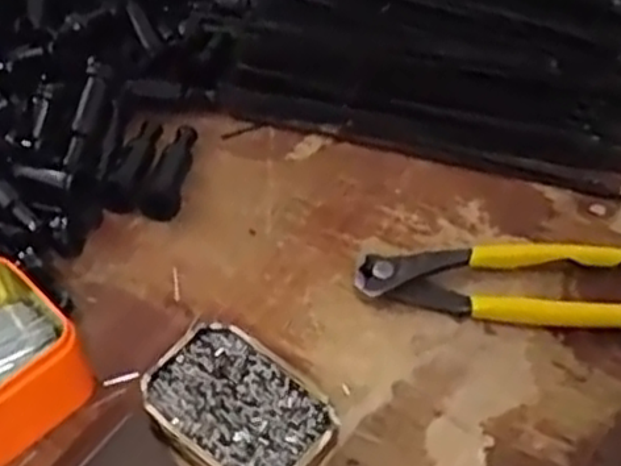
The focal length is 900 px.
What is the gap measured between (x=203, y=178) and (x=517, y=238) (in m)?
0.18

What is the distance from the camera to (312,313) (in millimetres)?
463

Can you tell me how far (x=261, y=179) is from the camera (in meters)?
0.52

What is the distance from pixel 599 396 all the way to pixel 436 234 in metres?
0.12

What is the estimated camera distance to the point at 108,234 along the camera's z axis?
503 mm

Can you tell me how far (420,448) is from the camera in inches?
16.21

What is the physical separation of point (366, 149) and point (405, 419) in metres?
0.18

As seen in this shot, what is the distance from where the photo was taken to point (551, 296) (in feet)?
1.53

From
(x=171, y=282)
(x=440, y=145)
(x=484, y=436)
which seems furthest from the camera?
(x=440, y=145)

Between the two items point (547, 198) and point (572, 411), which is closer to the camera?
point (572, 411)

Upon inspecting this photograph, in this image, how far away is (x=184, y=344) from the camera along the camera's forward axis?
0.43 m

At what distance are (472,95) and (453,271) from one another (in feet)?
0.40

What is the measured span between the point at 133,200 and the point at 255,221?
69mm

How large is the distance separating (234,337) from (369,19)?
0.22 m

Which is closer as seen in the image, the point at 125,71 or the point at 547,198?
the point at 547,198

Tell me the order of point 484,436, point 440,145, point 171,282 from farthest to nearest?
1. point 440,145
2. point 171,282
3. point 484,436

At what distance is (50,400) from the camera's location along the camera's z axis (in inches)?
16.25

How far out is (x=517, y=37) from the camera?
21.06 inches

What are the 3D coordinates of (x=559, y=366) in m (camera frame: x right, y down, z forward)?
(0.120, 0.065, 0.437)

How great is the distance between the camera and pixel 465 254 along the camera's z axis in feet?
1.53

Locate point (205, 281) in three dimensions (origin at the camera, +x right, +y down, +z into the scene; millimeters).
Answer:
(-56, 26, 476)

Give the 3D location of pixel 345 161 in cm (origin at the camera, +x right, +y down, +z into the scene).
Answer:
(2.0, -4.2, 53.0)

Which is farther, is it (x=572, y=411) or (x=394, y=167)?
(x=394, y=167)
